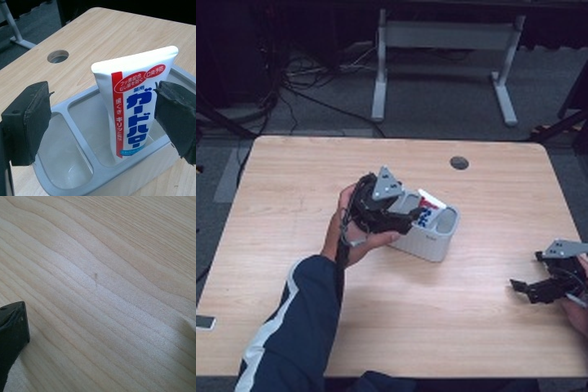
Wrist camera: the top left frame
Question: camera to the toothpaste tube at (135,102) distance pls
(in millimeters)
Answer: Roughly 131 millimeters.

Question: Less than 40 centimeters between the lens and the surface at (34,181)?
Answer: yes

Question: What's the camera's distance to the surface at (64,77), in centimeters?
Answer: Close to 35.0 centimeters.

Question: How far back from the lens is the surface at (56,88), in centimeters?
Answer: Approximately 33.2 centimeters.

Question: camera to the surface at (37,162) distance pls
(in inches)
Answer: It's roughly 4.9 inches from the lens.

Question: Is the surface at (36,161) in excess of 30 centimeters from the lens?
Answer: no

